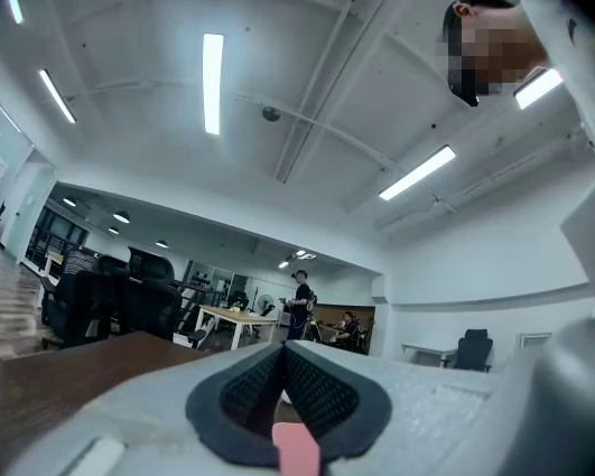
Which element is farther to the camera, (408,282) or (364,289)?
(364,289)

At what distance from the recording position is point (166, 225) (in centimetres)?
374.0

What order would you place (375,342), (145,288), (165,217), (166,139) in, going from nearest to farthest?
(145,288) < (166,139) < (375,342) < (165,217)

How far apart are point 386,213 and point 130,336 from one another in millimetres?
4054

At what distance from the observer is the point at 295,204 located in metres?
3.218

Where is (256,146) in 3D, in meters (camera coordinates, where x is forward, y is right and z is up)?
(2.673, -0.676, 1.594)

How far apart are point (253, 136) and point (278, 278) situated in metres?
3.521

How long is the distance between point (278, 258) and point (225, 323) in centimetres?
235.7

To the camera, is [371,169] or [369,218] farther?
[369,218]

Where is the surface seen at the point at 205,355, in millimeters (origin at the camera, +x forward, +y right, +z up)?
(509, -354, -463)

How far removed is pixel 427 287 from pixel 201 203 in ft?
13.688

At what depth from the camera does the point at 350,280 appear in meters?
4.743

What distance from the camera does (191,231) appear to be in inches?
157.09

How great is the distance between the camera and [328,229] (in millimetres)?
3336

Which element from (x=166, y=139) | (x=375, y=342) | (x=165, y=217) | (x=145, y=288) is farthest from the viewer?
(x=165, y=217)

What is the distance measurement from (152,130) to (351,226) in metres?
4.471

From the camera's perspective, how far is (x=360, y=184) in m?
3.077

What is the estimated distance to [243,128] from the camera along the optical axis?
2353mm

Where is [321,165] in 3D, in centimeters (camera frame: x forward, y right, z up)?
(286.0, 42.3, 127.1)

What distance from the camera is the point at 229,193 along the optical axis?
9.182 feet

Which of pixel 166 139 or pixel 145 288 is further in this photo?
pixel 166 139

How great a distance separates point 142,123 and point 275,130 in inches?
103.22

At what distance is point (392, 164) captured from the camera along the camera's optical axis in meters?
2.025
